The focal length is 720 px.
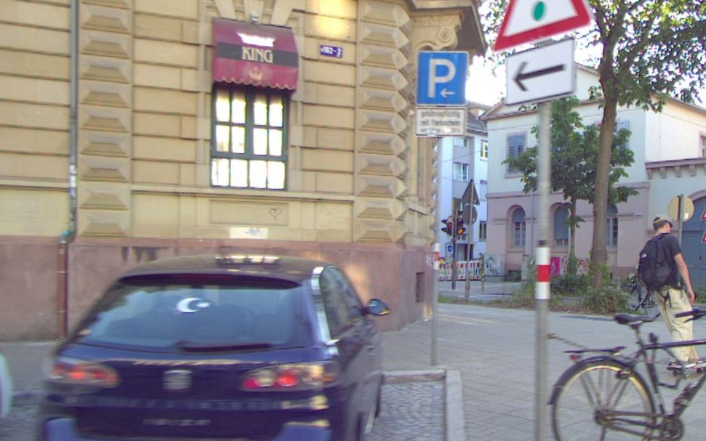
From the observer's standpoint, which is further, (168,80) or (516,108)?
(168,80)

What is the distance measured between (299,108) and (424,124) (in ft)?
10.3

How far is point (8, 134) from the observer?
383 inches

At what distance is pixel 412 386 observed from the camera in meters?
7.23

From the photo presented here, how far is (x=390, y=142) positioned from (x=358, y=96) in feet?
2.72

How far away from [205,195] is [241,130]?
1067mm

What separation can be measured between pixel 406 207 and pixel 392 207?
1474mm

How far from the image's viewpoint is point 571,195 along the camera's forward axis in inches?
1129

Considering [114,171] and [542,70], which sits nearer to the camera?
[542,70]

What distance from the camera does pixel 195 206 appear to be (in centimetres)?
1034

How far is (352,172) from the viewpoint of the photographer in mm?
11049

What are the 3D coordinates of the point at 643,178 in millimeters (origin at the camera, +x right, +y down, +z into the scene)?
(13344, -1881, 32102)

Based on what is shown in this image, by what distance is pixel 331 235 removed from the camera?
10.9m

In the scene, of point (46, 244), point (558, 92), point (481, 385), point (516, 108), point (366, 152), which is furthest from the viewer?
point (366, 152)

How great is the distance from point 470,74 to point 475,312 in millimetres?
8726

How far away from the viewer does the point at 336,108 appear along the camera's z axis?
11071 millimetres

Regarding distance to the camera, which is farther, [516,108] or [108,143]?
[108,143]

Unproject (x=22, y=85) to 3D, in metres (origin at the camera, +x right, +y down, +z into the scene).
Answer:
(-4.27, -1.67, 9.78)

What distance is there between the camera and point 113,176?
391 inches

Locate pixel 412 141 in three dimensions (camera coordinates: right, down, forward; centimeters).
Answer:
(111, -138, 1311)

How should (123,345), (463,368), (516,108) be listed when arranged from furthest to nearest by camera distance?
(463,368), (516,108), (123,345)

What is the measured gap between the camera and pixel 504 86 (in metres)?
4.41

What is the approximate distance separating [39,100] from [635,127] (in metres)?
28.4
